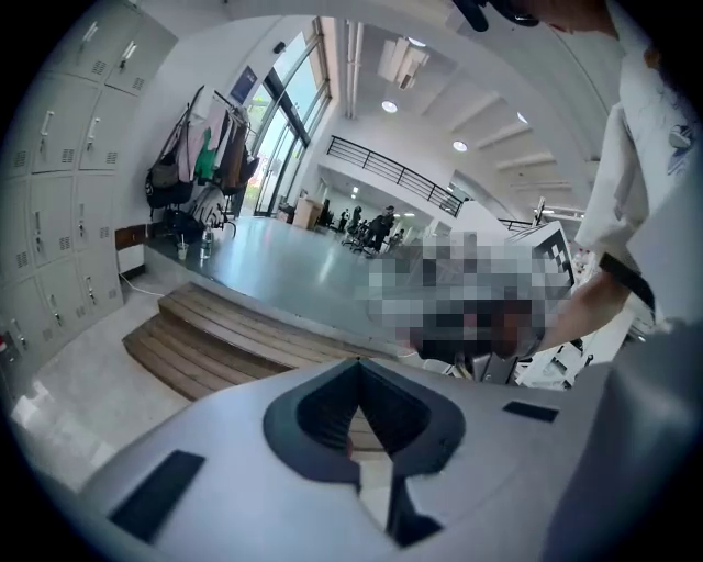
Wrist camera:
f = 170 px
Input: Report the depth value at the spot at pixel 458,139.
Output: about 5.21 meters
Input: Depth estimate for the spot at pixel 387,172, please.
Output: about 6.07 meters
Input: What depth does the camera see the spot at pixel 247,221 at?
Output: about 3.05 meters
